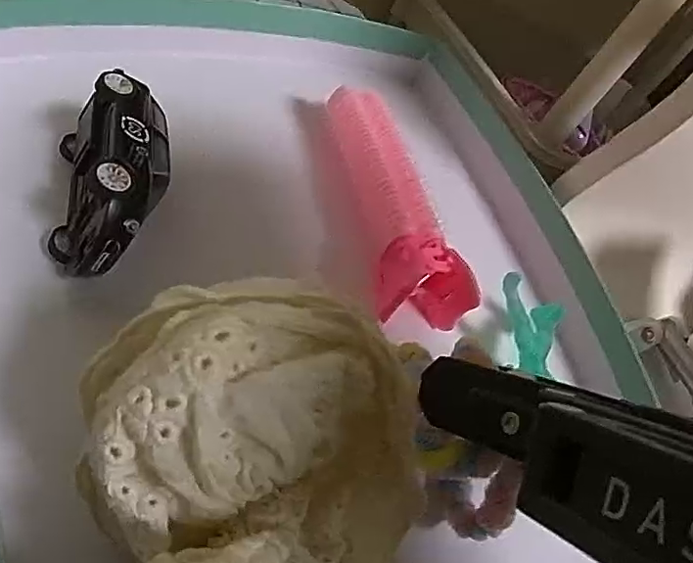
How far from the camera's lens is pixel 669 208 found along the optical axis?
0.280 meters

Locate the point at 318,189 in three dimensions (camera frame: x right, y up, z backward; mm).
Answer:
(-10, 36, -235)

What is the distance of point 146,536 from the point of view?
0.095 metres

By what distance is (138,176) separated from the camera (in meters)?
0.160

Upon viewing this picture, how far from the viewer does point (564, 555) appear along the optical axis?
0.660 feet

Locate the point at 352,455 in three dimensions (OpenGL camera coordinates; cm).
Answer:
(0.2, -3.3, -11.1)

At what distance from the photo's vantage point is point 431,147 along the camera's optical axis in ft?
0.950

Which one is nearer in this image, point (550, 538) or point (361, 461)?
point (361, 461)

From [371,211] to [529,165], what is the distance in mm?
93

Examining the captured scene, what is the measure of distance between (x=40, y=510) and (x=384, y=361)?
92 millimetres

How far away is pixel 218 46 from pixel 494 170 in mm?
137

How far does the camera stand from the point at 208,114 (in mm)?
241

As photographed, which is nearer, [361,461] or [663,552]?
[663,552]

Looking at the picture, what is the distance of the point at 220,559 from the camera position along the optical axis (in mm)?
90

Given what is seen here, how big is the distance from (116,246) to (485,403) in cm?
10.3

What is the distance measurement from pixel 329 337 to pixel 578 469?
0.182 feet

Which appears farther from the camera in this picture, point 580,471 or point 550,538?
point 550,538

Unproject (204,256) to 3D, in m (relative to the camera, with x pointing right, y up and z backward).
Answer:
(-0.046, 0.009, -0.194)

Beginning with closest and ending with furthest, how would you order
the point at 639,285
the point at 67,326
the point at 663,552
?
1. the point at 663,552
2. the point at 67,326
3. the point at 639,285

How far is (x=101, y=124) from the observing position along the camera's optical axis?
0.554ft

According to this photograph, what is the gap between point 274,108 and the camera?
0.261 meters

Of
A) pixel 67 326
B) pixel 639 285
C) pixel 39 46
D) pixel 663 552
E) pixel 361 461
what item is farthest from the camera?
pixel 639 285
